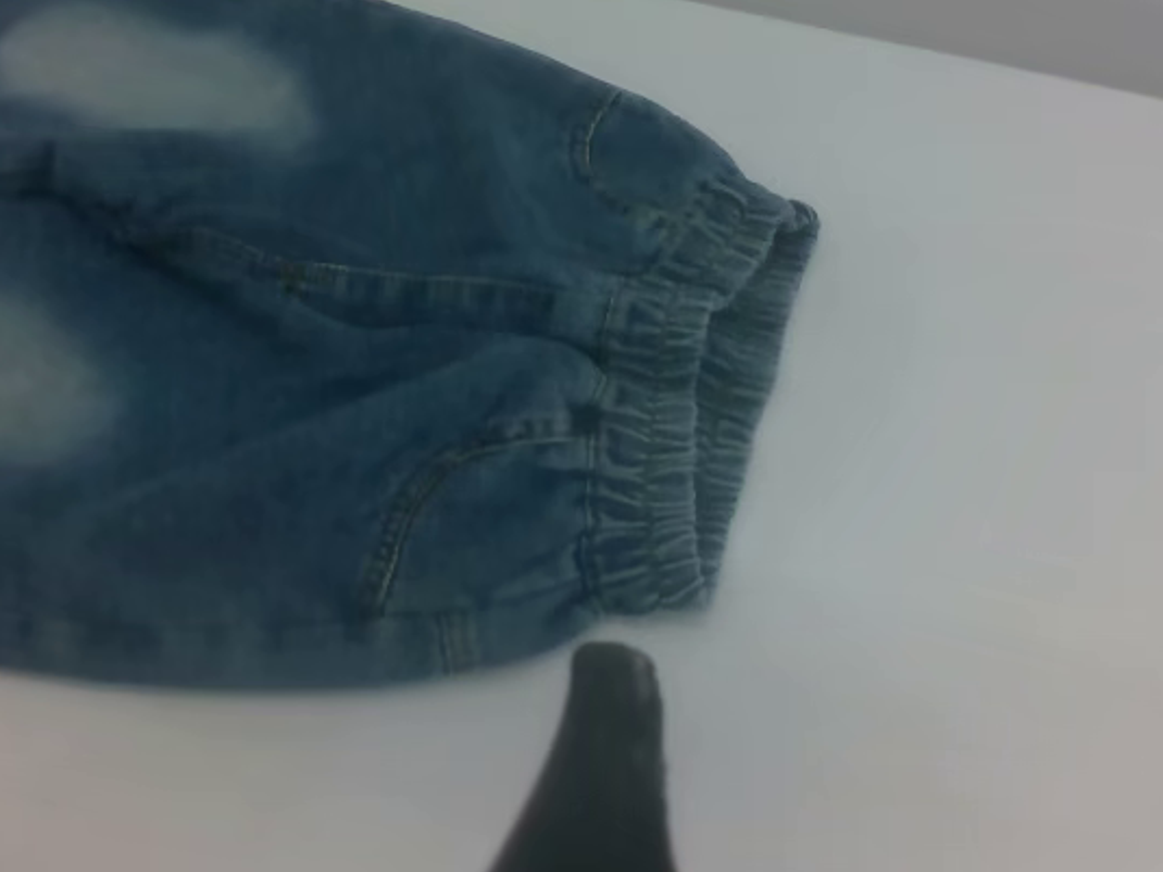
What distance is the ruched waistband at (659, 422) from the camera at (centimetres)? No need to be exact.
51 centimetres
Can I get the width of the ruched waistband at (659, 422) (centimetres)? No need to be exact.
6 centimetres
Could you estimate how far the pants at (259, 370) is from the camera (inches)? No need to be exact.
21 inches
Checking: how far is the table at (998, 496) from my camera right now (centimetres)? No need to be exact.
52 centimetres
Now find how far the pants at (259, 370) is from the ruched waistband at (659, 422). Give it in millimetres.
164 millimetres
